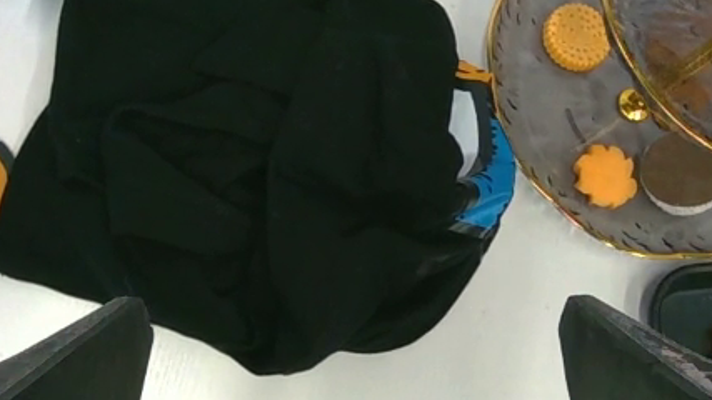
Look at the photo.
Q: To find the round cookie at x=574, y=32 in a copy of this photo rotated 180 degrees, should you look on the right or left?
A: left
Q: If the camera image were mistakenly flipped horizontally, would the round cookie appear to the left or right of the gripper?
A: left
